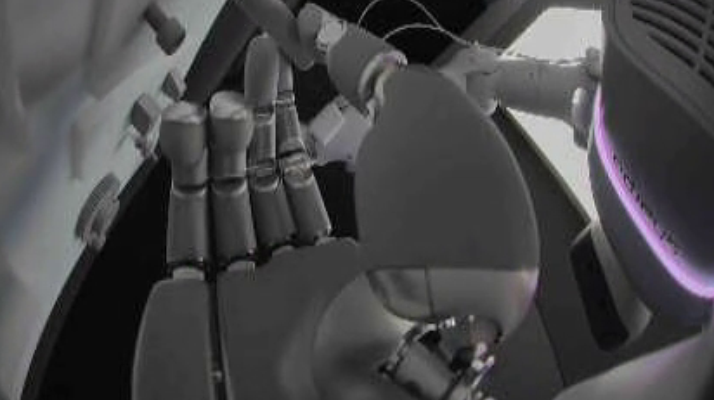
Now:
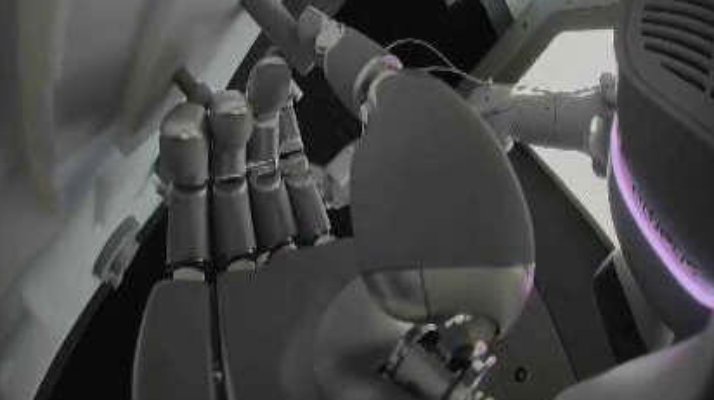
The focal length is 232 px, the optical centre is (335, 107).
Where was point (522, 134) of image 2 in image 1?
[504, 99]
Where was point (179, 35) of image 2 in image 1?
out of view
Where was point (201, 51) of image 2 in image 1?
out of view
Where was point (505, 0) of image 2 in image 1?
out of view
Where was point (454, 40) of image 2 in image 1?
[442, 4]
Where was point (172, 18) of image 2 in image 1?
out of view
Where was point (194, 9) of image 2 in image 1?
out of view
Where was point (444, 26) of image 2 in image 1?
out of view
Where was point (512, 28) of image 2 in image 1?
out of view
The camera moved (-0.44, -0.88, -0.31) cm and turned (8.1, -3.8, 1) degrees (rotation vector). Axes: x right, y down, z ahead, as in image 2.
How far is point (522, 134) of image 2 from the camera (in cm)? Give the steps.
Match in image 1: (504, 99)
Lens distortion: too large to triangulate
Depth ≈ 37.1 cm
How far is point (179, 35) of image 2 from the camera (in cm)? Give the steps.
Match in image 1: out of view, so can't triangulate
Depth ≈ 8.2 cm
